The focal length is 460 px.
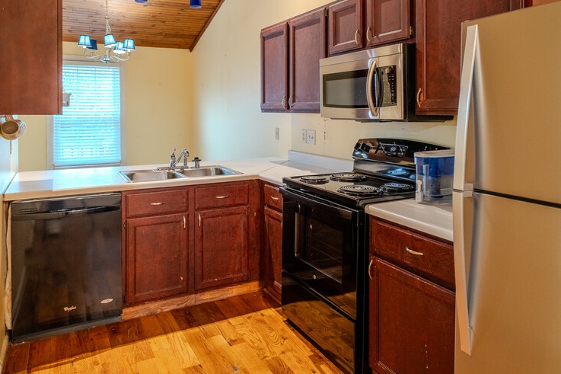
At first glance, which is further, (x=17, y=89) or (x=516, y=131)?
(x=17, y=89)

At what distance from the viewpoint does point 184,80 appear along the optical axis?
277 inches

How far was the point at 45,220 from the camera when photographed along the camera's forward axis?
8.71ft

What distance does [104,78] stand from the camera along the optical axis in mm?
6592

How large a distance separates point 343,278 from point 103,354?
143 cm

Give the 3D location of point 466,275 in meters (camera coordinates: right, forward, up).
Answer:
(0.59, 1.44, -0.28)

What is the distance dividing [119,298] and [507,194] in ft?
7.98

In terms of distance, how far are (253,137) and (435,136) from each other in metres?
2.76

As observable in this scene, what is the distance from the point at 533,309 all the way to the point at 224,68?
4.94 metres

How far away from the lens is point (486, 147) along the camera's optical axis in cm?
135

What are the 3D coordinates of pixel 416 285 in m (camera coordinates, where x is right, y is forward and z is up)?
(0.56, 1.88, -0.40)

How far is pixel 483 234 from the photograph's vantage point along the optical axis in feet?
4.53

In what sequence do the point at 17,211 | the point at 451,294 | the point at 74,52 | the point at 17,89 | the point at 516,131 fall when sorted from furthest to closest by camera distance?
the point at 74,52 → the point at 17,211 → the point at 17,89 → the point at 451,294 → the point at 516,131

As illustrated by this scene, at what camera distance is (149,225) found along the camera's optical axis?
2957 millimetres

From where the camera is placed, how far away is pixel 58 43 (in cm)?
224

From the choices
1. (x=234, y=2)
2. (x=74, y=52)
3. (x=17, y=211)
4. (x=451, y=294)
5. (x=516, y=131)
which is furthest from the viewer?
(x=74, y=52)

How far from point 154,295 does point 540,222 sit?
2.47 meters

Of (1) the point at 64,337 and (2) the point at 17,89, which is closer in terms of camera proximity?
(2) the point at 17,89

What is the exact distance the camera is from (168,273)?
3077 millimetres

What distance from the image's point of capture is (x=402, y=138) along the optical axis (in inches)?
108

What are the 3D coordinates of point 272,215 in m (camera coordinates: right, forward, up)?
(-0.06, 3.16, -0.19)

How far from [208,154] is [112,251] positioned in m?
3.76

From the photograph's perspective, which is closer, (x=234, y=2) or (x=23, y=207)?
(x=23, y=207)
